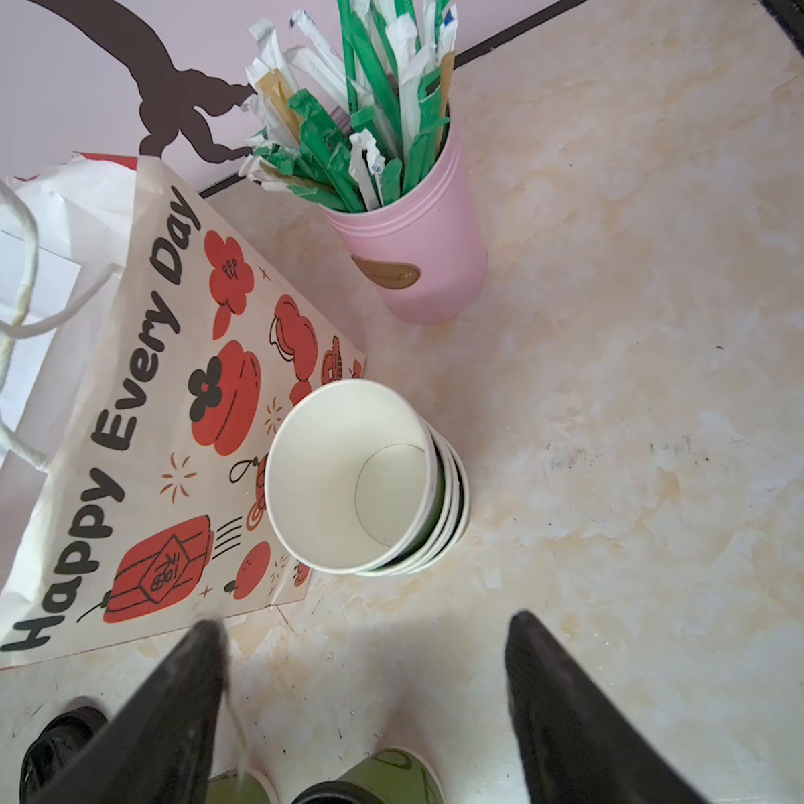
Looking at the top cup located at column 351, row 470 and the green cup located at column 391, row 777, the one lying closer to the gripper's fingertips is the top cup.
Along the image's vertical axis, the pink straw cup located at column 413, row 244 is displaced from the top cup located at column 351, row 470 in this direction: up.
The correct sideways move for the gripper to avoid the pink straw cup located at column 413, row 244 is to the left.
